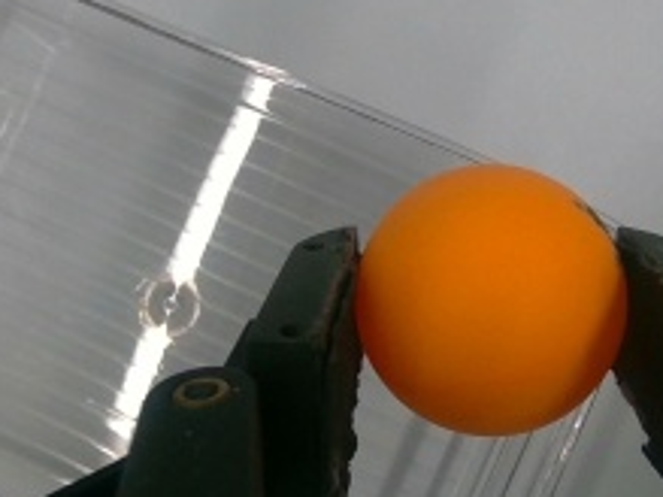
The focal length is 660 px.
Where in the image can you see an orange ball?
[488,298]

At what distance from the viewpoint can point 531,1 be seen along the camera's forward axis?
22.6 centimetres

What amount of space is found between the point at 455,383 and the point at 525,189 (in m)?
0.03

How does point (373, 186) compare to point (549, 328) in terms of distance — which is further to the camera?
point (373, 186)

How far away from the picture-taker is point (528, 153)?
0.23 m

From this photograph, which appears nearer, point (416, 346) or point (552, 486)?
point (416, 346)

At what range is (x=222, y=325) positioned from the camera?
24.9 cm

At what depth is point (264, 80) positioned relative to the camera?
24.5 centimetres

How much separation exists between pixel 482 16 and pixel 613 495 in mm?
179

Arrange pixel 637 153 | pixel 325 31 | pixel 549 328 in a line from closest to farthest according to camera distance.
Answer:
pixel 549 328
pixel 637 153
pixel 325 31

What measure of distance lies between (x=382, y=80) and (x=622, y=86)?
0.281ft

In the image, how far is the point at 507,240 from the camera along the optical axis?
0.252ft

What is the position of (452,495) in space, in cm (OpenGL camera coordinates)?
(4.4, -9.0, -23.5)

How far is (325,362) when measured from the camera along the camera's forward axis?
0.07m

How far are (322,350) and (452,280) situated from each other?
1.8cm

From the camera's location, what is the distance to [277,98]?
24.4cm

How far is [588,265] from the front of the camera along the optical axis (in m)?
0.08

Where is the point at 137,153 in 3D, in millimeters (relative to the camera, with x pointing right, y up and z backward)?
(-70, 35, -254)

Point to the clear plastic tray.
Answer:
(16,253)
